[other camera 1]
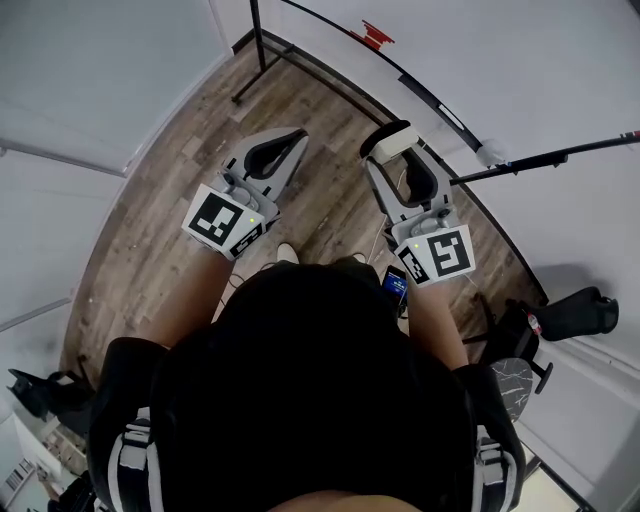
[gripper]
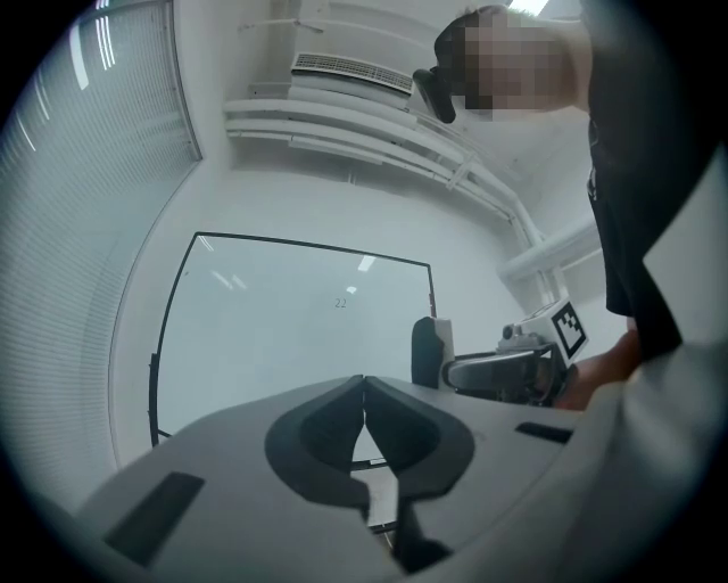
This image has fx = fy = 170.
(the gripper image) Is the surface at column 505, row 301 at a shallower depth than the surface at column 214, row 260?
no
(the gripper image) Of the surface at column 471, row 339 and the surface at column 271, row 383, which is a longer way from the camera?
surface at column 471, row 339
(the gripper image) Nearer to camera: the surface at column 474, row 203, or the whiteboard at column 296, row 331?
whiteboard at column 296, row 331
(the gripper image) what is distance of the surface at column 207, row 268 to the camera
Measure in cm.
60.9
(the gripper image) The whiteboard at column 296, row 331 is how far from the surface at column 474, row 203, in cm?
269.0
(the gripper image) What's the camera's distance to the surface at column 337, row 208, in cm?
128.0
